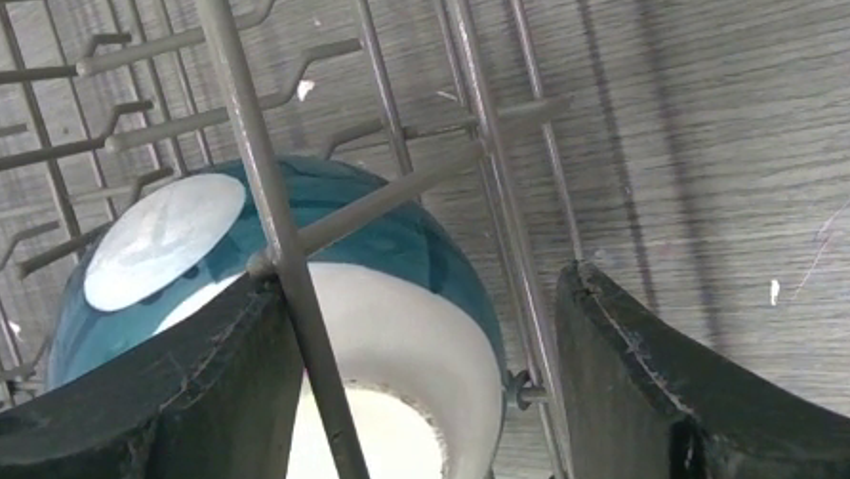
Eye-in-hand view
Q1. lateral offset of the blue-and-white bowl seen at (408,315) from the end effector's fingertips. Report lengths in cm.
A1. 0.5 centimeters to the left.

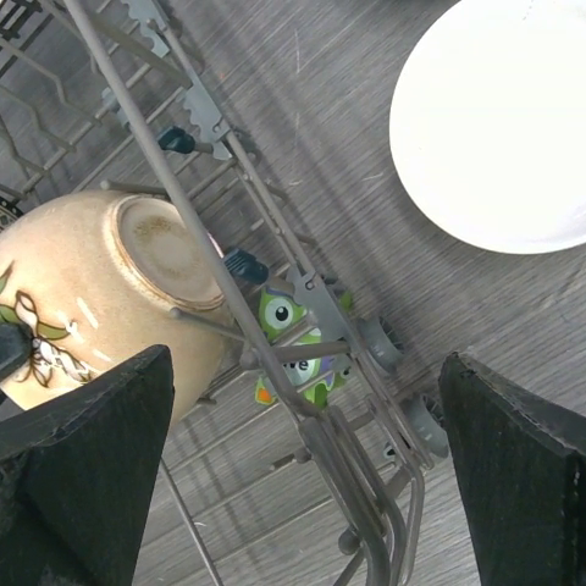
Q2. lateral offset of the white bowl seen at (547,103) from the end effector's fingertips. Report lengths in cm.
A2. 10.2 centimeters to the right.

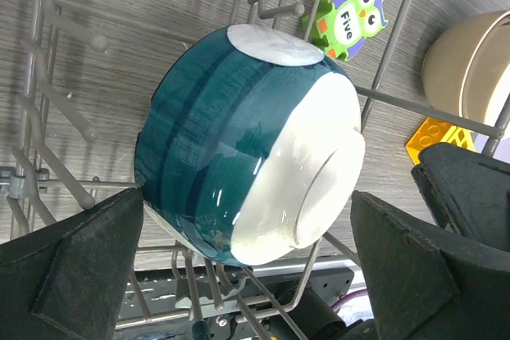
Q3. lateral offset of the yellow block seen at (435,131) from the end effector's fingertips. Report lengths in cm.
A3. 20.9 centimeters to the right.

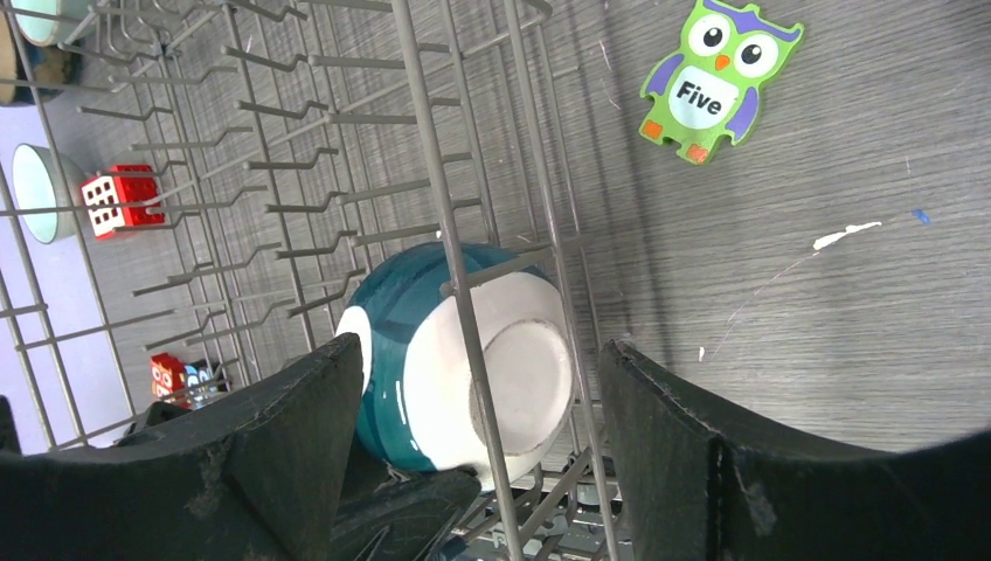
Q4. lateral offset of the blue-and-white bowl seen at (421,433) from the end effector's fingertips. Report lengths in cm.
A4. 2.2 centimeters to the left.

